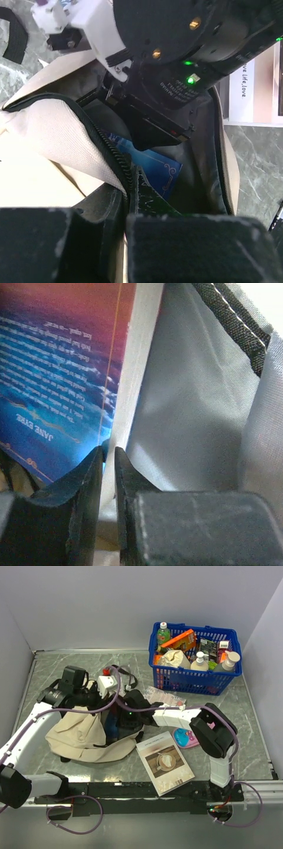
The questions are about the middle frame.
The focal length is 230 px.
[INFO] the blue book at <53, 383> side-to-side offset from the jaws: Left 3.6 cm.
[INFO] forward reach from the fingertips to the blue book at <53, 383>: 3.5 cm.
